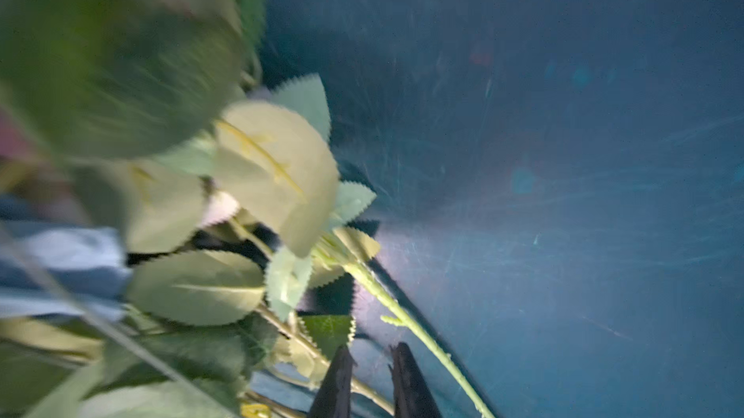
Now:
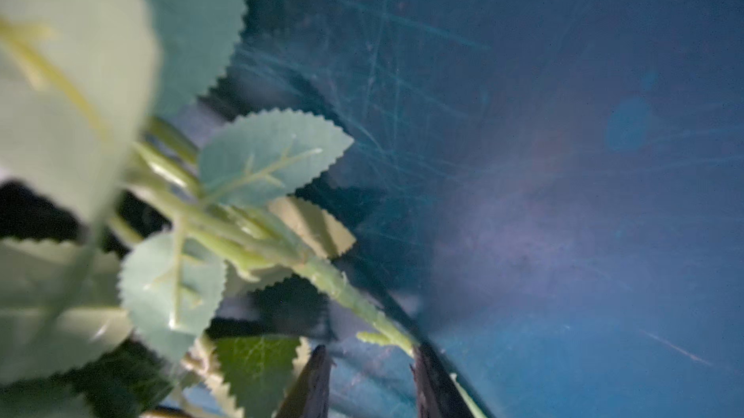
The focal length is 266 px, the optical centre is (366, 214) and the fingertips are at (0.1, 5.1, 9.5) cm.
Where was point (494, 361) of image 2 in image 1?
[475, 342]
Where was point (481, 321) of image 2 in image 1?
[461, 309]
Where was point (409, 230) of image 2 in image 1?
[408, 244]
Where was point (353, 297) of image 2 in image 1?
[378, 288]
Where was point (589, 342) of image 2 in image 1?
[539, 323]
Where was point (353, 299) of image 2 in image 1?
[378, 290]
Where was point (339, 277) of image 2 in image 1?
[370, 274]
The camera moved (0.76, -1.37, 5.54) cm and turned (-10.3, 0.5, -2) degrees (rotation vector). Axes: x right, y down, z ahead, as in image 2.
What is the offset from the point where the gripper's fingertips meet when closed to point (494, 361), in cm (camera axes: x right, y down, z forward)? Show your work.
Match in image 1: (475, 342)
Lens distortion: small
Corrected for the turn = (475, 342) rotated by (10.3, -0.5, 2) degrees = (462, 290)
Shift in y = 290 − 361 = -71 px
Pixels from centre = 290 − 214 = 76 px
Depth = (focal length × move down − pixels from centre × move ahead) / shift = (266 × (-1.37) − 76 × 5.54) / (-71) = (-364.42 − 421.04) / (-71) = -785.46 / (-71) = 11.1 cm
Right of the camera ≈ 5.3 cm
Down from the camera ≈ 5.8 cm
From the fingertips = (right, down, depth) − fingertips = (5.3, 5.8, 11.1) − (0.1, 5.1, 9.5) = (5.2, 0.7, 1.6) cm
Between the fingers? no
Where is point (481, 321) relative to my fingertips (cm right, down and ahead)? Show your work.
Match in image 1: (461, 309)
Lens distortion: small
Corrected for the turn = (461, 309) rotated by (10.3, -0.5, 2) degrees = (452, 261)
Shift in y = 261 − 321 = -60 px
Pixels from centre = 261 − 214 = 47 px
Depth = (focal length × move down − pixels from centre × move ahead) / shift = (266 × (-1.37) − 47 × 5.54) / (-60) = (-364.42 − 260.38) / (-60) = -624.8 / (-60) = 10.4 cm
Right of the camera ≈ 4.5 cm
Down from the camera ≈ 3.9 cm
From the fingertips = (right, down, depth) − fingertips = (4.5, 3.9, 10.4) − (0.1, 5.1, 9.5) = (4.4, -1.2, 0.9) cm
Between the fingers? maybe
